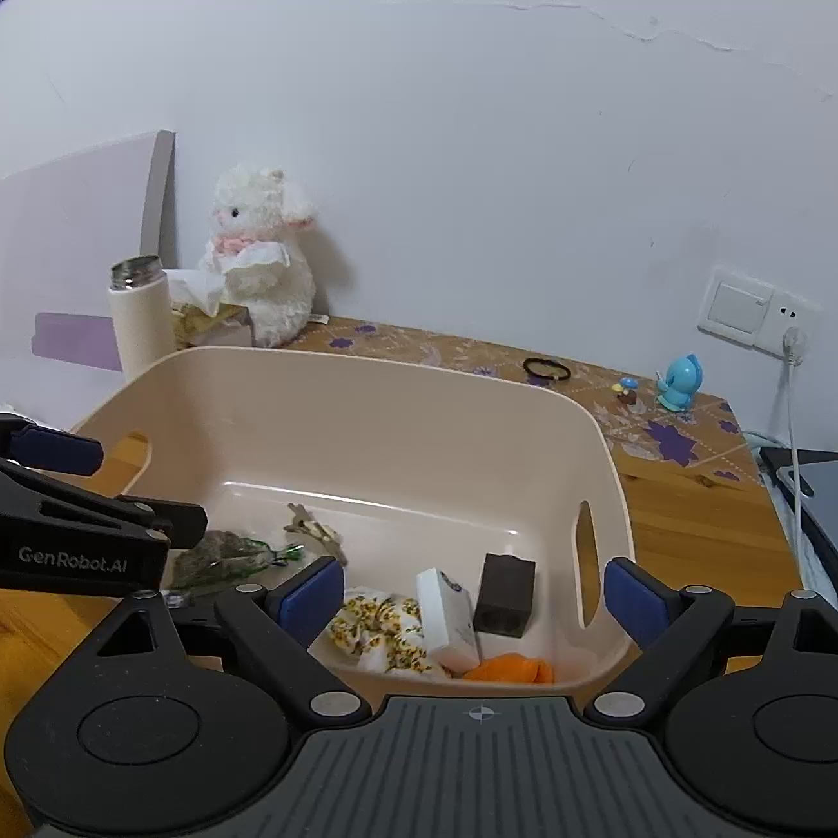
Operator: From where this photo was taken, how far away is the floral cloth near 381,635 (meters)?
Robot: I'd estimate 0.252 meters.
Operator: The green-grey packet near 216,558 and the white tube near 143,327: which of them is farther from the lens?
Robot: The white tube, it's more distant.
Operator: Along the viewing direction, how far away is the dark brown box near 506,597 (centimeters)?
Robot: Looks like 27.4 centimeters.
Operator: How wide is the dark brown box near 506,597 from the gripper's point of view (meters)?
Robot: I'd put it at 0.032 meters.
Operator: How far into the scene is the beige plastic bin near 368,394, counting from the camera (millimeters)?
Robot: 309 millimeters or so.
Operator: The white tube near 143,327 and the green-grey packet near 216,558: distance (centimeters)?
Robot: My estimate is 26.2 centimeters.
